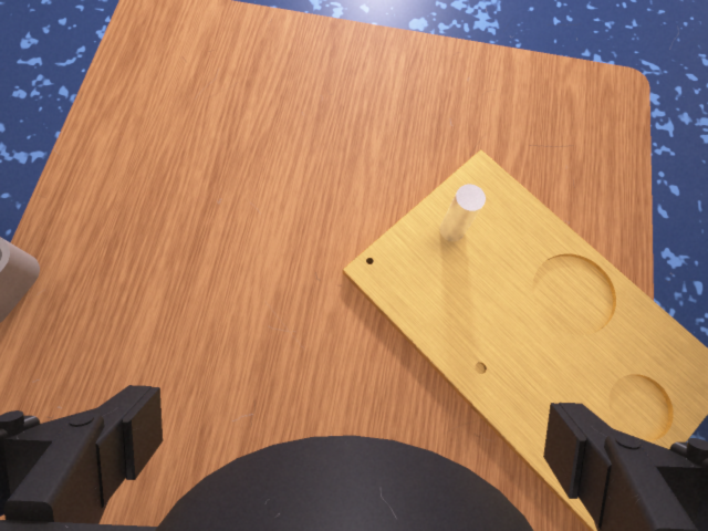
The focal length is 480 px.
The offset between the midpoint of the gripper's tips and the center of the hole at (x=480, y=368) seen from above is 80 millimeters.
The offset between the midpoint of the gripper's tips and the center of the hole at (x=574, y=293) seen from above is 151 millimeters.
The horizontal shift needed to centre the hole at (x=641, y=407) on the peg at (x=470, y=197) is 140 millimeters.
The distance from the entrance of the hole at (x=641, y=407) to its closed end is 4 millimeters.
